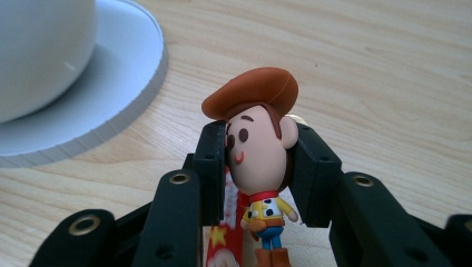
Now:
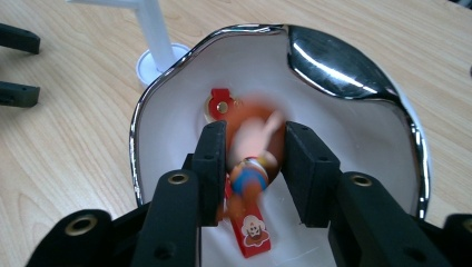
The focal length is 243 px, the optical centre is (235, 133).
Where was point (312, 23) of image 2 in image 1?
out of view
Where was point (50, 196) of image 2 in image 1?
out of view
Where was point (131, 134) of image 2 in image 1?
out of view
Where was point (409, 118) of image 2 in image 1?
moved
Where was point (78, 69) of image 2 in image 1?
out of view
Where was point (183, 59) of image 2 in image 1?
out of view
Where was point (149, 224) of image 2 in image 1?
on the gripper
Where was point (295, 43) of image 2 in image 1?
out of view
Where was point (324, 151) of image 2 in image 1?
on the gripper
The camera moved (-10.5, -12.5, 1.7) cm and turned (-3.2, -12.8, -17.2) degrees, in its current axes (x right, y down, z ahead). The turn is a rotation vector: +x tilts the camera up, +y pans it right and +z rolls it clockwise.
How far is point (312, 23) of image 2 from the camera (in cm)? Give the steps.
Same point in image 1: out of view, so can't triangulate
Depth by eye ≈ 27.1 cm
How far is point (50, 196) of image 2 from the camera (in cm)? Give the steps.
Same point in image 1: out of view, so can't triangulate
Depth by eye ≈ 19.1 cm
